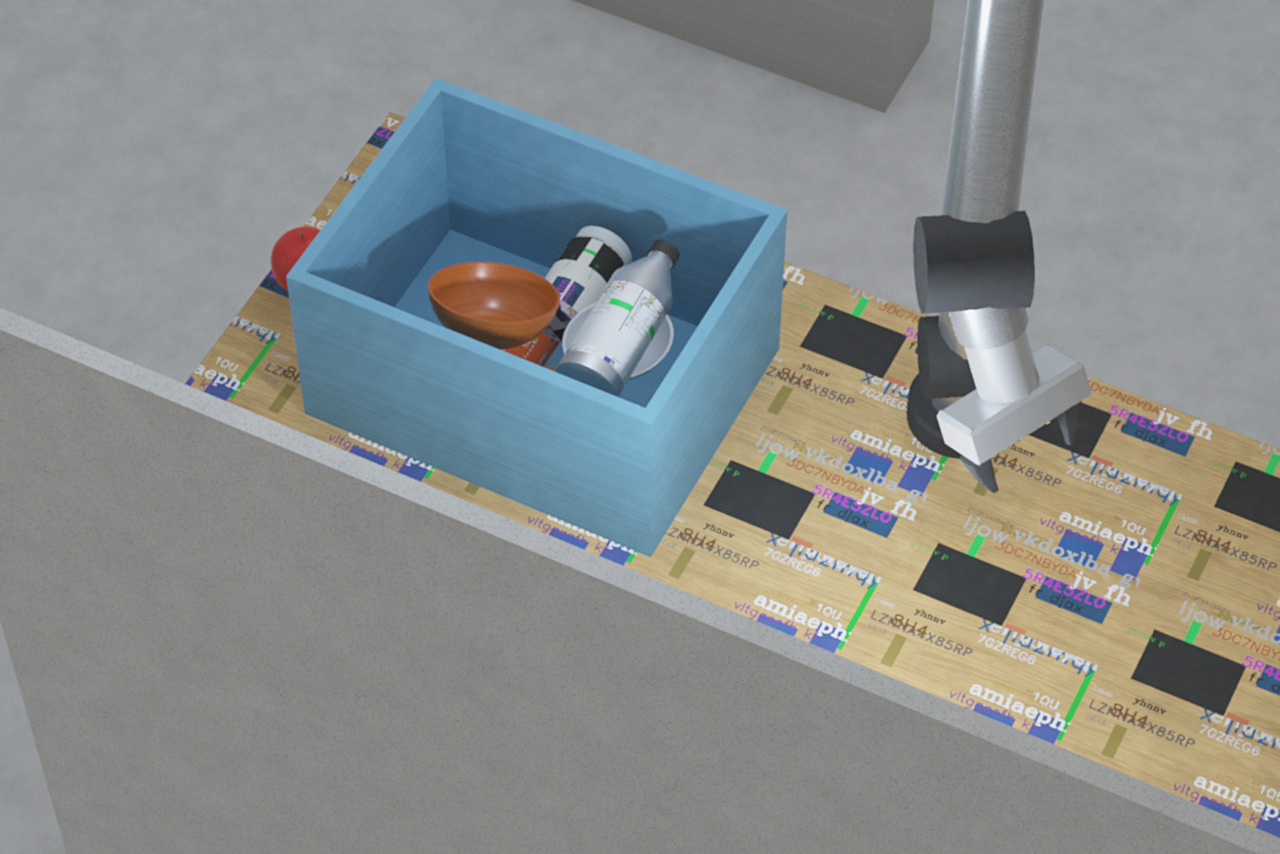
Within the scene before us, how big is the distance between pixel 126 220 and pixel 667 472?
164.3 cm

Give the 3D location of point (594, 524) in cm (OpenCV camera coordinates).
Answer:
(-4.5, 9.7, 315.1)

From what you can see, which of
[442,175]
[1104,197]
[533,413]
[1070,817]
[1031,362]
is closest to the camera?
[1070,817]

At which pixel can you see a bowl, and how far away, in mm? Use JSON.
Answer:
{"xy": [493, 302], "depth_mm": 3208}

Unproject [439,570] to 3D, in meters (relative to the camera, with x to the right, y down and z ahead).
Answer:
(-0.168, 0.120, 2.637)

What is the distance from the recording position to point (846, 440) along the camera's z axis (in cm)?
323.7

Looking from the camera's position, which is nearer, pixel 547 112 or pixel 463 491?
pixel 463 491

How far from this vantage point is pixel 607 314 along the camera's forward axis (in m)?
3.087

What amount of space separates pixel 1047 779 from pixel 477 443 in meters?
0.889

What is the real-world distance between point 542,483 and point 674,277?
0.287 m

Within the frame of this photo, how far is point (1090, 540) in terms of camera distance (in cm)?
316.2

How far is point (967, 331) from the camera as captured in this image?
2.723 meters

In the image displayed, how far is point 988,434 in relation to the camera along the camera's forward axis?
9.052 feet

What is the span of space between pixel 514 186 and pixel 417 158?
0.113 metres

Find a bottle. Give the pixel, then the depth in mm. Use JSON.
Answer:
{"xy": [622, 322], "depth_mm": 3082}

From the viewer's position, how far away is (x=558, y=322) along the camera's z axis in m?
3.207

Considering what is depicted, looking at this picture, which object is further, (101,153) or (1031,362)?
(101,153)

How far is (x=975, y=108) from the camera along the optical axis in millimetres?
2705

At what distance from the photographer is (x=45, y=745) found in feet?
10.782
